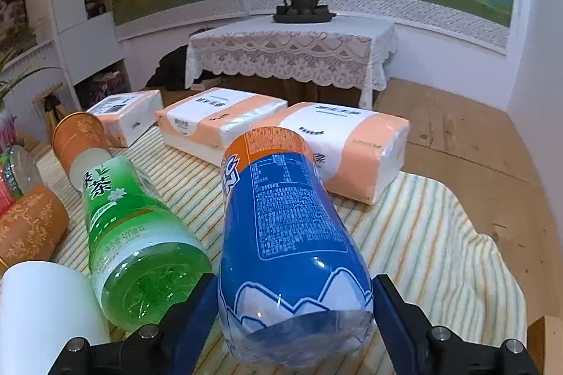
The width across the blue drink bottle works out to 5.6 cm.
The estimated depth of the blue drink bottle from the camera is 10.1 cm.
